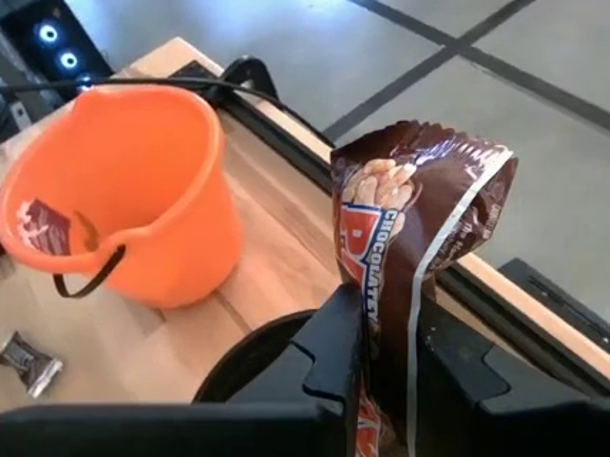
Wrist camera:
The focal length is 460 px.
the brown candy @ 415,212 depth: 9.0 centimeters
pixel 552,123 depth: 147.3 centimeters
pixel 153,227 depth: 29.0 centimeters
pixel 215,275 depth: 39.1 centimeters
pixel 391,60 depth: 185.7 centimeters
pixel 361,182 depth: 10.1 centimeters
